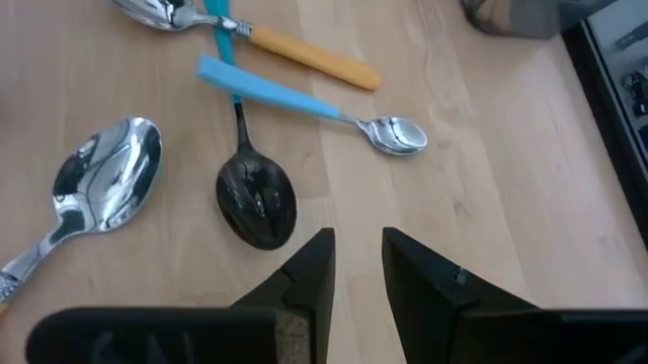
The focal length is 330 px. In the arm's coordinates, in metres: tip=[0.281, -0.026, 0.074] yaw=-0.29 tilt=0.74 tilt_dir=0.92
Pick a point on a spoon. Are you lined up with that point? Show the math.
Spoon: at (397, 135)
Where the gripper would land if lowered vertically: (297, 261)
Gap right in the image ≈ 0.064 m
Gap up in the image ≈ 0.085 m
Image right, in the arm's axes = (cos(yaw), sin(yaw)) = (cos(-0.29), sin(-0.29)) = (0.958, -0.286)
Image up, in the arm's axes = (-sin(yaw), cos(yaw)) = (0.286, 0.958)
Move = gap right × image right + gap up × image up = 0.064 × (0.958, -0.286) + 0.085 × (0.286, 0.958) = (0.086, 0.063) m
Goal = tip + move = (0.281, -0.026) + (0.086, 0.063) = (0.367, 0.037) m
Length of the move = √(0.086² + 0.063²) = 0.107 m
Lined up (within 0.02 m)? 0.107 ≥ 0.02, so no
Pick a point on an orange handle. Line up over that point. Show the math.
Orange handle: at (338, 66)
Where the gripper would land if lowered vertically: (297, 261)
Gap right in the image ≈ 0.024 m
Gap up in the image ≈ 0.133 m
Image right, in the arm's axes = (cos(yaw), sin(yaw)) = (cos(-0.29), sin(-0.29)) = (0.958, -0.286)
Image up, in the arm's axes = (-sin(yaw), cos(yaw)) = (0.286, 0.958)
Move = gap right × image right + gap up × image up = 0.024 × (0.958, -0.286) + 0.133 × (0.286, 0.958) = (0.061, 0.121) m
Goal = tip + move = (0.281, -0.026) + (0.061, 0.121) = (0.342, 0.095) m
Length of the move = √(0.061² + 0.121²) = 0.136 m
Lined up to begin with (within 0.02 m)? 0.136 ≥ 0.02, so no
